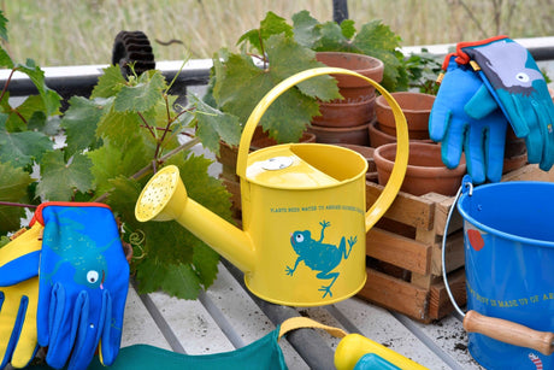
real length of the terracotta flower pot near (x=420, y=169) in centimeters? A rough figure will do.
11 centimetres
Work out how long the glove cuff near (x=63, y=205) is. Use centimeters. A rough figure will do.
8 centimetres
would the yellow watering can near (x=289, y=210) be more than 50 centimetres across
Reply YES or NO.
NO
